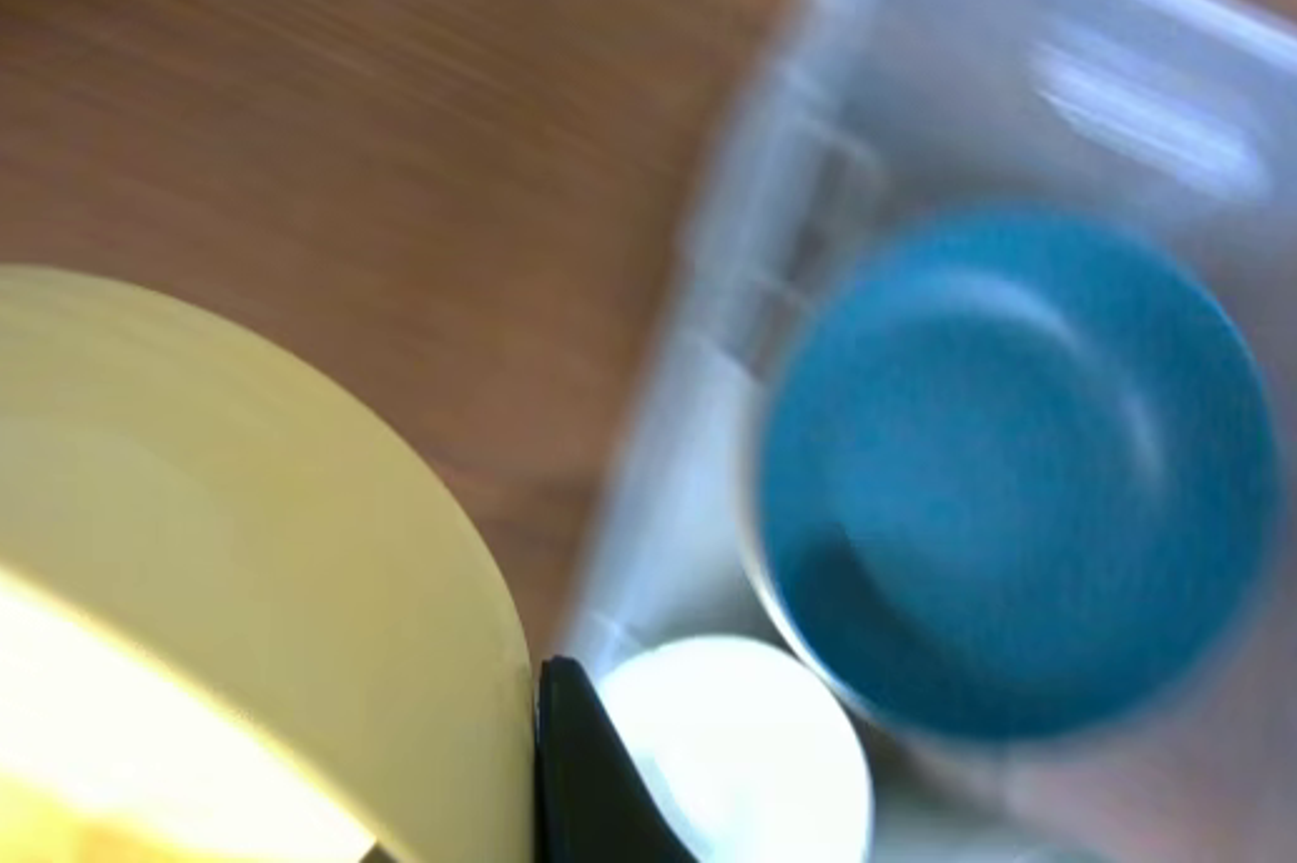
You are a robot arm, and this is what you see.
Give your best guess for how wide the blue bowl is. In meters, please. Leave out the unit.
0.191

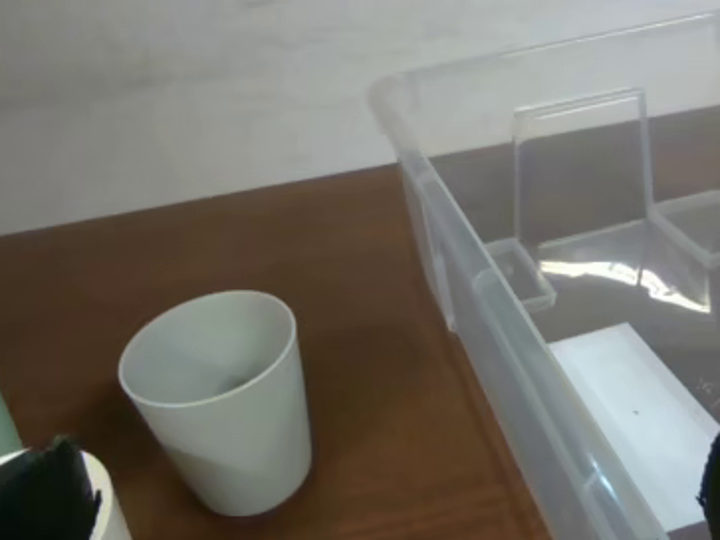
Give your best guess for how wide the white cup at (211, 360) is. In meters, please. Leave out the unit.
0.066

